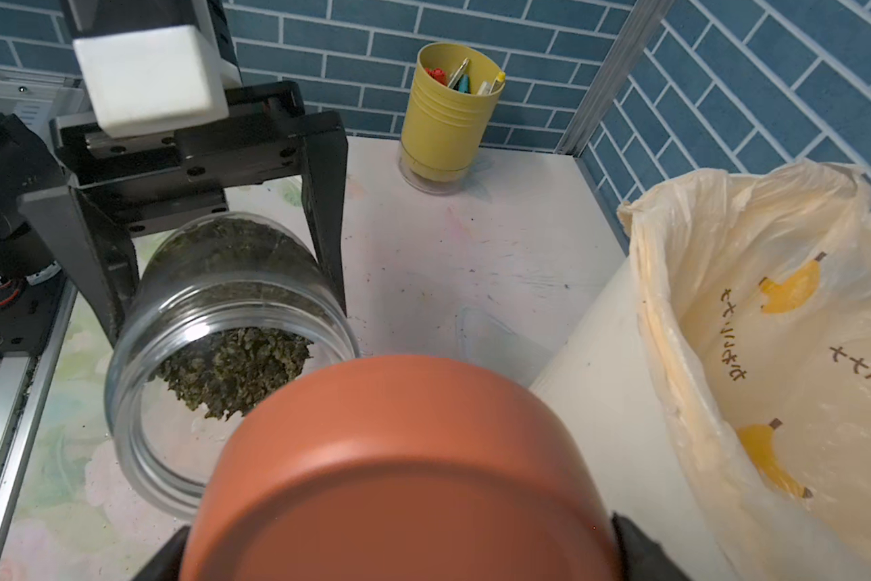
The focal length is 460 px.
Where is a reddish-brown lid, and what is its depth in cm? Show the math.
Position in the image: (400, 531)
Edges: (198, 514), (605, 514)
Apparent size = 605 - 198 = 407 px
Physical size ≈ 6.6 cm
Depth = focal length * physical size / apparent size = 460 * 6.6 / 407 = 7.5 cm
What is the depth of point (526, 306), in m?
0.606
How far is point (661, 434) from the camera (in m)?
0.198
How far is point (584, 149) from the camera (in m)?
0.855
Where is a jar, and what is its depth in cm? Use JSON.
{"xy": [233, 272], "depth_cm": 16.8}
